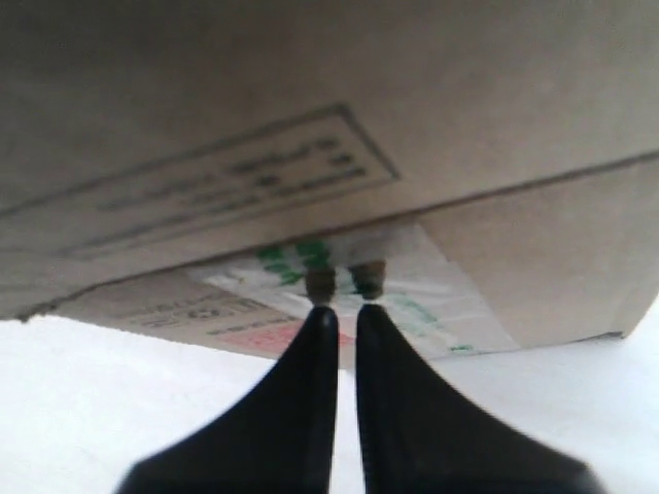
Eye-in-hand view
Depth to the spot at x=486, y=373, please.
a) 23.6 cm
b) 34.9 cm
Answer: a) 23.6 cm
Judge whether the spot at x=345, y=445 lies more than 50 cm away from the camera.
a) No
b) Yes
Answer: a) No
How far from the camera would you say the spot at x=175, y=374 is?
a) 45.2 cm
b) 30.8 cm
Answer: b) 30.8 cm
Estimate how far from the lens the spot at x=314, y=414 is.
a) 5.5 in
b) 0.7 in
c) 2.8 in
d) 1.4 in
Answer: c) 2.8 in
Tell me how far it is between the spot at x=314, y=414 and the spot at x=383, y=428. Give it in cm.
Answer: 1.0 cm
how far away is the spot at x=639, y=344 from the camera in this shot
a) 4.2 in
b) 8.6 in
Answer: b) 8.6 in
